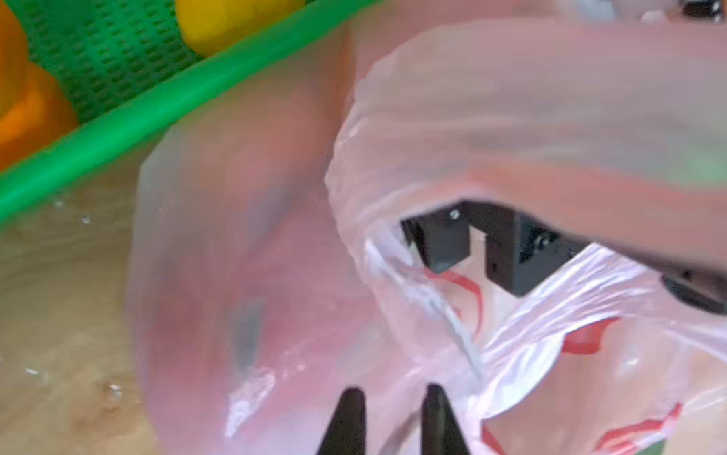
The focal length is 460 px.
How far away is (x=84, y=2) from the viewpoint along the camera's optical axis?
278 millimetres

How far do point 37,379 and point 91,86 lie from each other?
0.150 m

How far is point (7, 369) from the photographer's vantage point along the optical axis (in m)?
0.265

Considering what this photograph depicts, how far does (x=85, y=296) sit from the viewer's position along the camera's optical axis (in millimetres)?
271

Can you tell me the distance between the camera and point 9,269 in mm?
269

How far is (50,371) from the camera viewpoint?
0.874ft

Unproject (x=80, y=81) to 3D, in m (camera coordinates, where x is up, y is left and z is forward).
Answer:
(0.082, 0.167, 0.274)

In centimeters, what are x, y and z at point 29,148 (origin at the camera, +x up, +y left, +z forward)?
(3.7, 15.8, 22.6)

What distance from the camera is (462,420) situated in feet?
0.660

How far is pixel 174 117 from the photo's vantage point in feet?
0.614

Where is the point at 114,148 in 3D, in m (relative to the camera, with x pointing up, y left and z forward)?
(0.030, 0.097, 0.184)

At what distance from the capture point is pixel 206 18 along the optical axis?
21.8cm

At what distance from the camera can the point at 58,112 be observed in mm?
238
